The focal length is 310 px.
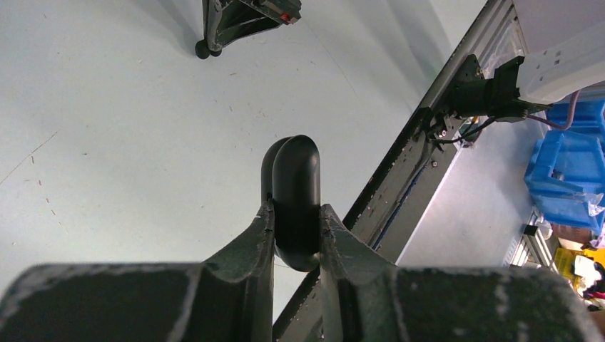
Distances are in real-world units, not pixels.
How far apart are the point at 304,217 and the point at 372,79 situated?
36.7 cm

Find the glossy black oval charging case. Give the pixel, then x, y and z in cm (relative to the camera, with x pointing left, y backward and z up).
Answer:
(297, 178), at (0.3, -13.6, -0.3)

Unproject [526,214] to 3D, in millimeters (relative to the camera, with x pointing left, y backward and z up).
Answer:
(-575, -787, -113)

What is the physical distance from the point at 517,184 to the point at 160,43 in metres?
0.814

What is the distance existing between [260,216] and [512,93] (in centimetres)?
48.0

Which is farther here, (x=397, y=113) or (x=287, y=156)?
(x=397, y=113)

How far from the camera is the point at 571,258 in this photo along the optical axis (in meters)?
2.837

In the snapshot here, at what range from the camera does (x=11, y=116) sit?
239 millimetres

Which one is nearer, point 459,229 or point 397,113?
point 397,113

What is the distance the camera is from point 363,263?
78 millimetres

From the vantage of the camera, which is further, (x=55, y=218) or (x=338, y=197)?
(x=338, y=197)

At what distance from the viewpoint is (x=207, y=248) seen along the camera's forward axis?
334 mm

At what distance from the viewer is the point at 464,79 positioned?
0.567m

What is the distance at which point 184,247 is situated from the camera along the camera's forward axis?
1.048ft

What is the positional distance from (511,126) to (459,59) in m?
0.261

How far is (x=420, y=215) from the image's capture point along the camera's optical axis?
53.3cm

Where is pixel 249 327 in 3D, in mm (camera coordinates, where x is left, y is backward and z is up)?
(13, -72, -37)

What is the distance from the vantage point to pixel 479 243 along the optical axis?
660mm
